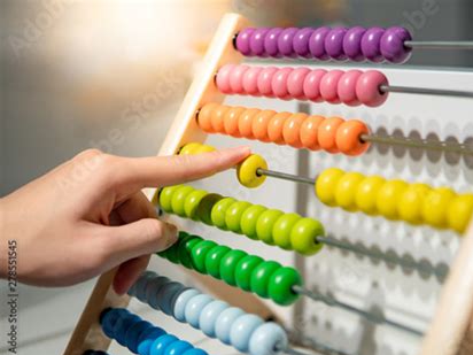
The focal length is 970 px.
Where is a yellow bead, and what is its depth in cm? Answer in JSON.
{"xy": [462, 211], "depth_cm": 40.1}
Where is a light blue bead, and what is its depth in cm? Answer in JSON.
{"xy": [211, 317], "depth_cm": 47.1}
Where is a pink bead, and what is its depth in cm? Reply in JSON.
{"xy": [371, 89], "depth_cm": 46.1}
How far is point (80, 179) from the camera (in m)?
0.46
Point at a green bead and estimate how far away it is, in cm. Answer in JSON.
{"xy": [284, 285], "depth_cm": 45.1}
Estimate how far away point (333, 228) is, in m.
0.56
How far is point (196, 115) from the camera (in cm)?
53.0
